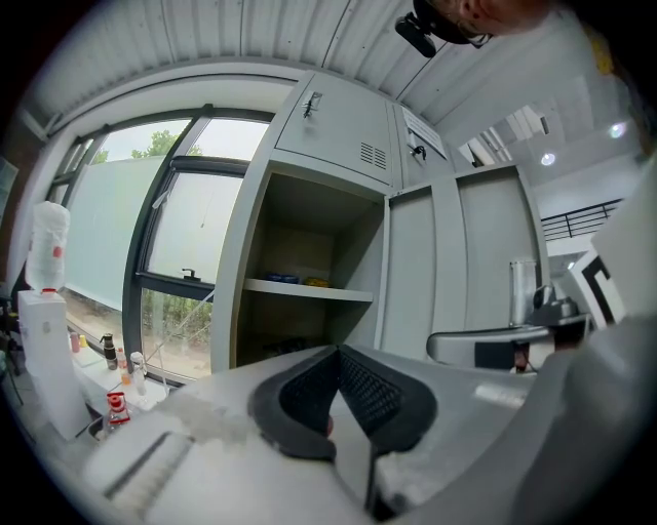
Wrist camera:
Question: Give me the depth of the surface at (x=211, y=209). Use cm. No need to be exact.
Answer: Close to 82 cm.

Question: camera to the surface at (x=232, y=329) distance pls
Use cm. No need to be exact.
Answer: It's about 19 cm away.

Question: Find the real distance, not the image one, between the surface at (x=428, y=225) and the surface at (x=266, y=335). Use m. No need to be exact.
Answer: Just about 0.63 m.

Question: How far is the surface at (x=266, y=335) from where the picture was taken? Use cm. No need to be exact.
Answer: 55 cm or so.

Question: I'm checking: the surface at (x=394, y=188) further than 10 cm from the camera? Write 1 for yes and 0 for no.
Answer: 1

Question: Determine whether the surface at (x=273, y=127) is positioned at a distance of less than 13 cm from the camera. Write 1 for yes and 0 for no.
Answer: 0

